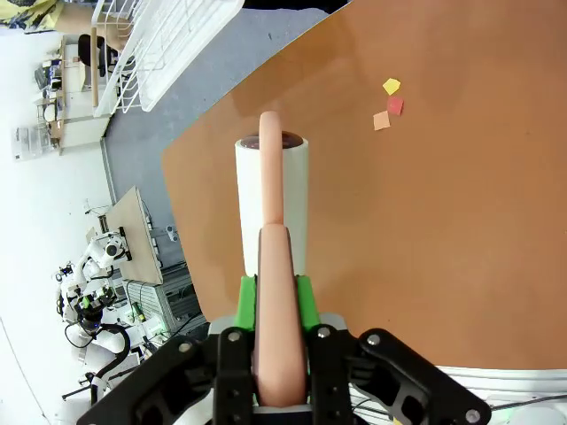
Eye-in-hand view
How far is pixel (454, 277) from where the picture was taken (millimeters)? around 416 millimeters
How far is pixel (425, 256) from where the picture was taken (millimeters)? around 450 millimeters
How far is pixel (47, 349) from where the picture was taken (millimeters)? around 3510 millimeters
